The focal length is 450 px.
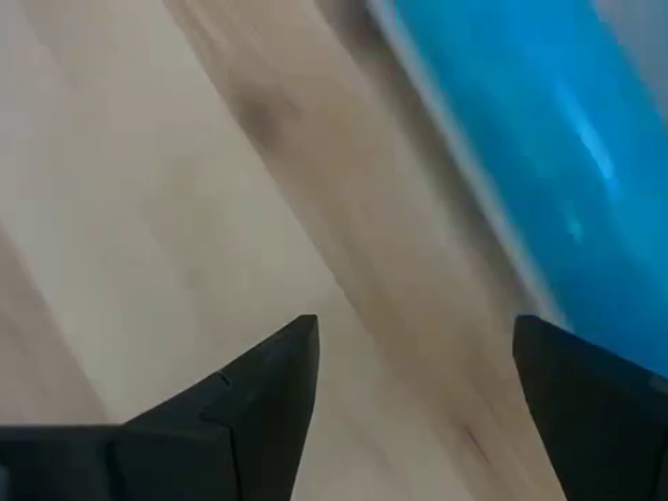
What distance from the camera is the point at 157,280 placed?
0.151 m

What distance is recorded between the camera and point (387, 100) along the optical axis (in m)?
0.144

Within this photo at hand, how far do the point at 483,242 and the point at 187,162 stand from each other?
0.325ft

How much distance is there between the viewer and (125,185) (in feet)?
0.507

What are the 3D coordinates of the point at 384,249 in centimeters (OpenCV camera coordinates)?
(1.6, 0.0, 14.2)

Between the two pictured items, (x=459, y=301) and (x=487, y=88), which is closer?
(x=487, y=88)

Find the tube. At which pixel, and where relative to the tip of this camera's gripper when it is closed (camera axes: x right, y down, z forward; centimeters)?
(582, 195), offset (3.3, -3.1, -1.5)

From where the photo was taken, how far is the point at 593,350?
7.9 centimetres

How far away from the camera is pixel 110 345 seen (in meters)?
0.152

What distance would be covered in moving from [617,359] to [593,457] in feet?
0.056

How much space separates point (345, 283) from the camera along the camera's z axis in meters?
0.143

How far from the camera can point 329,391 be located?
14.2 cm

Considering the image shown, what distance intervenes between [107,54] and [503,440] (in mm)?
179

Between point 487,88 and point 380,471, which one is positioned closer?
point 487,88

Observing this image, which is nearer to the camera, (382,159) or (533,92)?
(533,92)

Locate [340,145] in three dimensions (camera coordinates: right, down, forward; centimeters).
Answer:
(0.2, -3.4, 14.5)

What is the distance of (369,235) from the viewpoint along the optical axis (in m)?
0.142

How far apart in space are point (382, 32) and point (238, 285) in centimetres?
9.4
